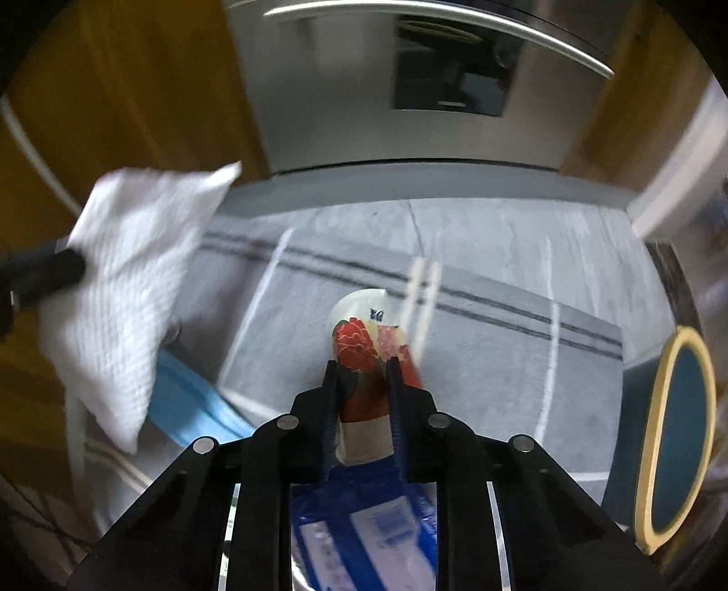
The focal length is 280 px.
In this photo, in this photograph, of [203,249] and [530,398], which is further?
[203,249]

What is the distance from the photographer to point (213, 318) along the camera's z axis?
0.679 feet

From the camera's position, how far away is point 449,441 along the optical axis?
67 mm

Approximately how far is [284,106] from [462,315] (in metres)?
0.364

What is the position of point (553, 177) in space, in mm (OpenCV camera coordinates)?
(430, -279, 485)

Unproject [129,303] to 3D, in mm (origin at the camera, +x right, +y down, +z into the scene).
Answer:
(-105, 1, 93)

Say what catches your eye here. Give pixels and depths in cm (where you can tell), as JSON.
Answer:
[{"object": "yellow-rimmed blue round container", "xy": [678, 436]}, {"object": "rug", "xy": [500, 363], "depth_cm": 19.0}, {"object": "blue face mask", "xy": [191, 400], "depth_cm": 16.6}, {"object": "blue plastic packet", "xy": [364, 522], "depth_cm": 12.5}]

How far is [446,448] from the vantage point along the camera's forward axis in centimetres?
6.5

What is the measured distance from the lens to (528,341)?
0.195 meters

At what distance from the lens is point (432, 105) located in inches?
13.42

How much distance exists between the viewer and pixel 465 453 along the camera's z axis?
61 mm

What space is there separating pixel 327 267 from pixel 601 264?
0.663 m

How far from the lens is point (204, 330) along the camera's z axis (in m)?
0.203

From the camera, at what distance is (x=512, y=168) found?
46.9cm

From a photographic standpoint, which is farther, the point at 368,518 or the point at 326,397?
the point at 368,518

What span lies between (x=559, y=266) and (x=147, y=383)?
65.9cm

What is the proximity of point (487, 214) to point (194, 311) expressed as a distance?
55.9cm
